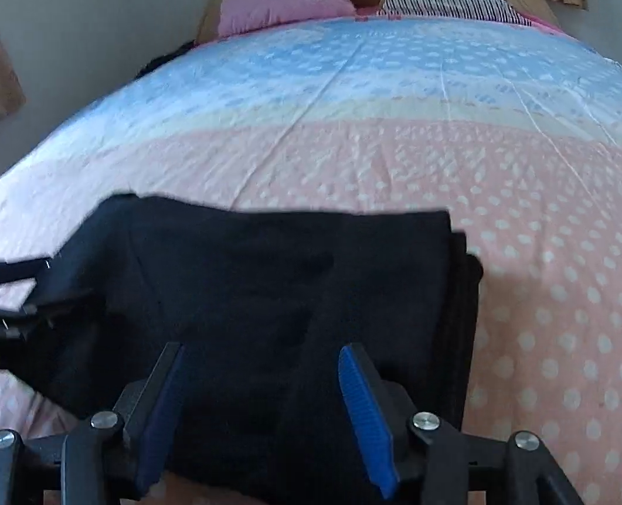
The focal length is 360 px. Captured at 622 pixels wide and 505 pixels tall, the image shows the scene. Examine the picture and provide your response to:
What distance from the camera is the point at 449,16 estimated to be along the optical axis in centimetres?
109.7

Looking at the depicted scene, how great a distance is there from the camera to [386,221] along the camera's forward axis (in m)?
0.171

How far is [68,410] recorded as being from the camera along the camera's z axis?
154 millimetres

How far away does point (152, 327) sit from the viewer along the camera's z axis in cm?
16.9

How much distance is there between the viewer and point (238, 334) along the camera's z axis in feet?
0.507

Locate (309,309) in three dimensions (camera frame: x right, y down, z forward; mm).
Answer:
(0, 24, 153)

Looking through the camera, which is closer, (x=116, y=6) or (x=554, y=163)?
(x=554, y=163)

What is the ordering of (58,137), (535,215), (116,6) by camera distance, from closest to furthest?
(535,215)
(58,137)
(116,6)

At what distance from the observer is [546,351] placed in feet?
0.468

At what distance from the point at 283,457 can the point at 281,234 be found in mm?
109

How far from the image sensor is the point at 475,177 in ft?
0.873

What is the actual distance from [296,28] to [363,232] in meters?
1.218

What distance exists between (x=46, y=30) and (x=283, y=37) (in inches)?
52.09

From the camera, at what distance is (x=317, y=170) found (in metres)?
0.319

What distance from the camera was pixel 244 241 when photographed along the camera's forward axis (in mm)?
189

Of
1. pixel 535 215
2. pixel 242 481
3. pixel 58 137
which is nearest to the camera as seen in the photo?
pixel 242 481

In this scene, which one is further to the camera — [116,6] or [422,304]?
[116,6]

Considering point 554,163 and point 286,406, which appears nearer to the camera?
point 286,406

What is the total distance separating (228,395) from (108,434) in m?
0.079

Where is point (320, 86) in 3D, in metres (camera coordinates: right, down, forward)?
(0.021, -0.259, 0.523)

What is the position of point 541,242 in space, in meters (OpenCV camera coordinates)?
(0.147, -0.006, 0.194)

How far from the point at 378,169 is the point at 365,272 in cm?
16.9

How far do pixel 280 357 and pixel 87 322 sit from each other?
0.120m
